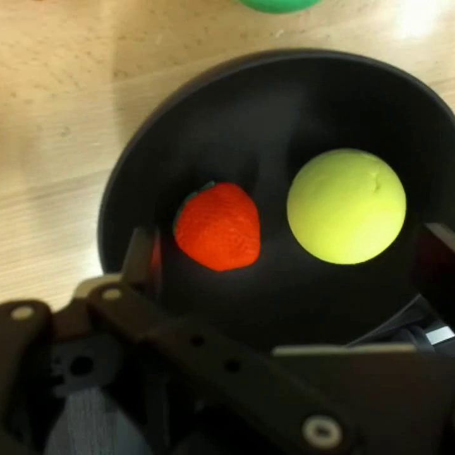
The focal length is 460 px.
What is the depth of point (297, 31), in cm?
22.3
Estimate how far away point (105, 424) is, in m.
1.795
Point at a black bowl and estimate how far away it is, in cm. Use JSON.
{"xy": [287, 105], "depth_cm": 23.5}
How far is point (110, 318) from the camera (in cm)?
10.3
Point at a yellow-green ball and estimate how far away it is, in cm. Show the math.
Location: (346, 203)
Endpoints: (287, 206), (406, 206)
Size in pixels = 406 - 287 = 119 px
Physical size ~ 5.6 cm
Depth = focal length * physical size / size in pixels = 460 * 5.6 / 119 = 21.6 cm
